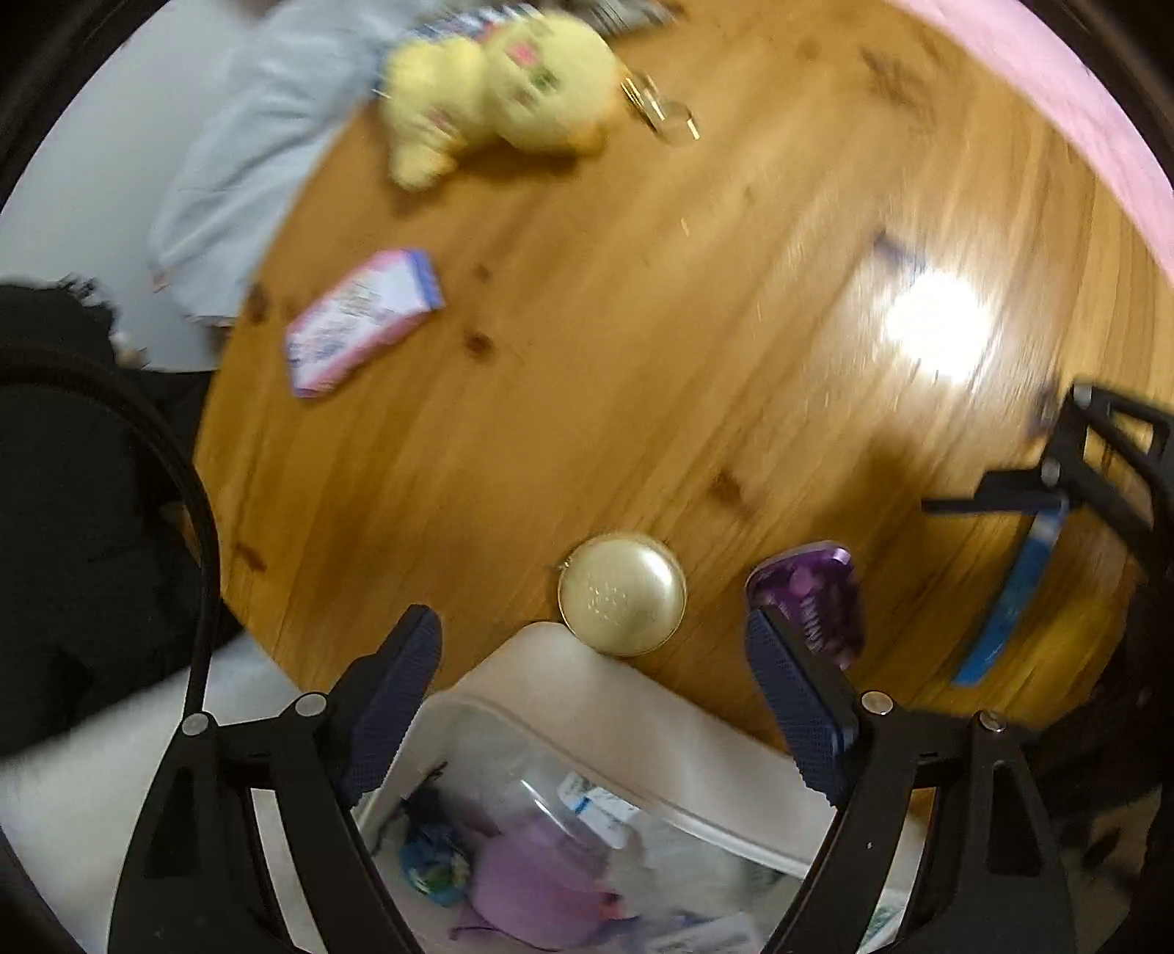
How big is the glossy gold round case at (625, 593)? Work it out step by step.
Actual size ≈ 6.2 cm
Endpoints: (559, 610), (686, 579)
Size in pixels = sqrt((686 - 559)^2 + (610 - 579)^2) = 131 px
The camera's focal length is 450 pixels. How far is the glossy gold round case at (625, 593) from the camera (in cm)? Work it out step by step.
Distance from the camera = focal length * actual size / size in pixels = 450 * 6.2 / 131 = 21.3 cm
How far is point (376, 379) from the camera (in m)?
0.202
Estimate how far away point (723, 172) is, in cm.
19.2
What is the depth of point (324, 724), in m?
0.062
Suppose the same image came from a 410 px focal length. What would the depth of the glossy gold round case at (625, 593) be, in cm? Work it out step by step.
Distance from the camera = focal length * actual size / size in pixels = 410 * 6.2 / 131 = 19.4 cm
